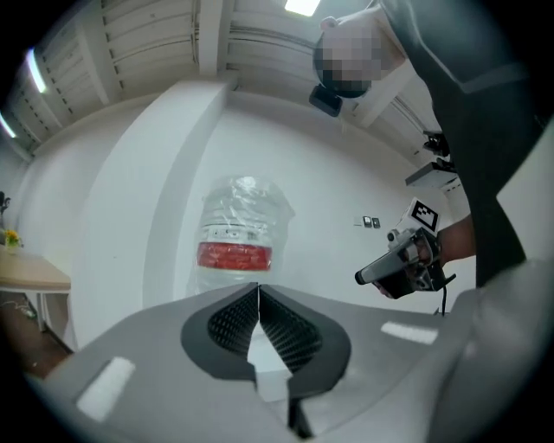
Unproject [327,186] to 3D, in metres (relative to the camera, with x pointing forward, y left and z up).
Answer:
(0.968, -0.388, 0.268)

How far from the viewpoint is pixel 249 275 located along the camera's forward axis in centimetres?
26.3

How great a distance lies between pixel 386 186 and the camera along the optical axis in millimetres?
1236

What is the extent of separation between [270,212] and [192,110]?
2.692ft

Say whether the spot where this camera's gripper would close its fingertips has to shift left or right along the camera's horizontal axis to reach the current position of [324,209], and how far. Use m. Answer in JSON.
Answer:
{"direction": "right", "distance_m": 0.317}

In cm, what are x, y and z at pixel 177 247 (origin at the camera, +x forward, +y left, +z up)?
(54.9, 50.3, -13.2)

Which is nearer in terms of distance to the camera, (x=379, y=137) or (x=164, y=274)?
(x=164, y=274)

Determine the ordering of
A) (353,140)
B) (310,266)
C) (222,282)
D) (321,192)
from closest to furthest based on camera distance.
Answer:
(222,282) < (310,266) < (321,192) < (353,140)

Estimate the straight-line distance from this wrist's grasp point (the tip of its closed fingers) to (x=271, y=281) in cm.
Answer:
21.5

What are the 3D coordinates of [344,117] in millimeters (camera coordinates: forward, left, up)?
(1422, -919, 1444)

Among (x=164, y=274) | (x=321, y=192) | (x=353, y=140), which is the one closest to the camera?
(x=164, y=274)

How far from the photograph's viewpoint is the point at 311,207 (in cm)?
86.5

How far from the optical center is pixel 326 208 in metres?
0.903

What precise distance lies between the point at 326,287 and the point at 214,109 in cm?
140.9

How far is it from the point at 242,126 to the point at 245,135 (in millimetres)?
115

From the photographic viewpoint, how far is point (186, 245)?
572 mm

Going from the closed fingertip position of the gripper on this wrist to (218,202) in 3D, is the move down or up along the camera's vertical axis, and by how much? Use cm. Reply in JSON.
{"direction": "up", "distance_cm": 9.5}

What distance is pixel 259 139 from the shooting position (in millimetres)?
918

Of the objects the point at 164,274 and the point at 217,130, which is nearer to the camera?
the point at 164,274

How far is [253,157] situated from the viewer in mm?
851

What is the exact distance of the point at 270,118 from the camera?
104.2 centimetres

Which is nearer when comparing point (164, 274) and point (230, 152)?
point (164, 274)

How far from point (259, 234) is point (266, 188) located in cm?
12.6

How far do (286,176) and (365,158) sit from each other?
3.649ft

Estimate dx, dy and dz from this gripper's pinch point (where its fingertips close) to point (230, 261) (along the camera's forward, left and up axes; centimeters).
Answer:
(14.6, 10.6, -3.2)

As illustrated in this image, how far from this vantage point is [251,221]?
28.7cm

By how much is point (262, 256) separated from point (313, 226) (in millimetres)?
602
